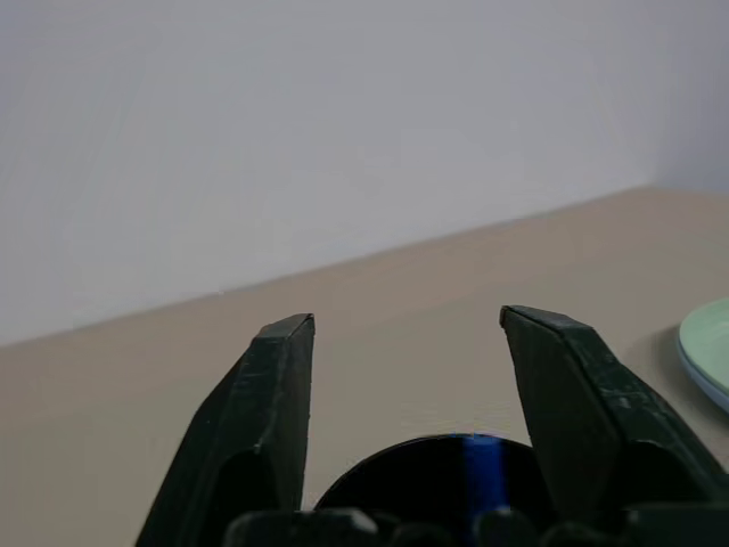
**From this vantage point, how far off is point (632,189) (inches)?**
~32.5 in

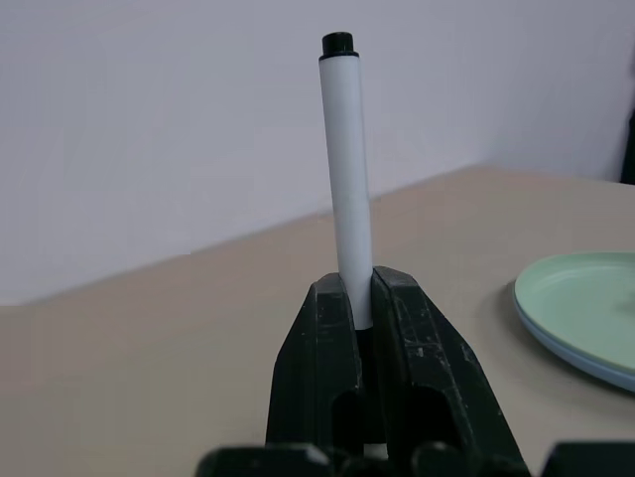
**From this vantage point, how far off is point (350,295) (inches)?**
~3.6 in

